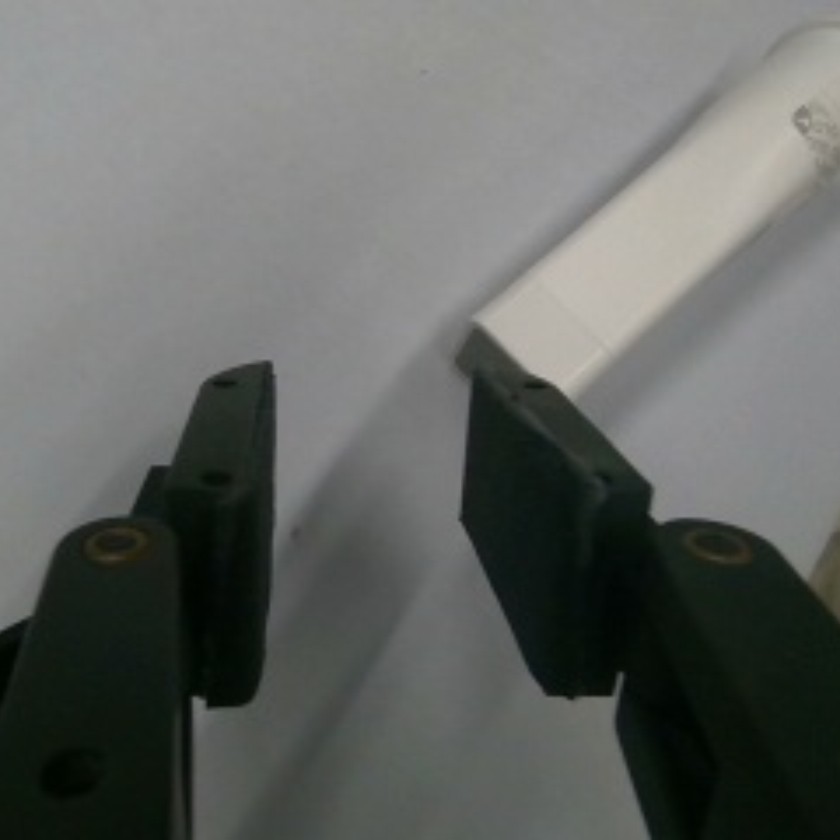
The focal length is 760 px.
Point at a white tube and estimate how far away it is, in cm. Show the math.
Location: (817, 110)
Endpoints: (650, 169), (724, 258)
Apparent span = √((724 − 650)² + (258 − 169)²) = 116 px
Actual span ≈ 1.9 cm
Depth = focal length × actual span ÷ apparent span = 760 × 1.9 ÷ 116 = 12.4 cm
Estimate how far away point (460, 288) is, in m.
0.138
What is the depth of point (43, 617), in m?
0.062
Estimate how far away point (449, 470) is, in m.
0.128
